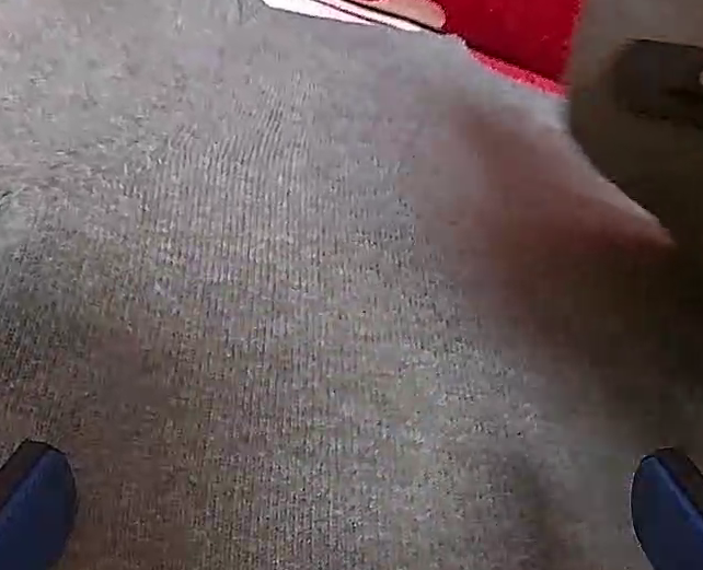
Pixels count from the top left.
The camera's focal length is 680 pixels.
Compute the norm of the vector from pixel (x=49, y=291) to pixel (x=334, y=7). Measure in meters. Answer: The distance is about 0.263 meters.
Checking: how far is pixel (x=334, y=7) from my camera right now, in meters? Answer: Its depth is about 0.336 meters.
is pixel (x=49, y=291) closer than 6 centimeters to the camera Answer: no
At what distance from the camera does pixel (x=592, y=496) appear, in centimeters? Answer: About 14.5 centimeters from the camera.
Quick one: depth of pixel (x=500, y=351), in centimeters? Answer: I'd say 16.8 centimeters.
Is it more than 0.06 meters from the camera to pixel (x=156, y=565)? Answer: yes
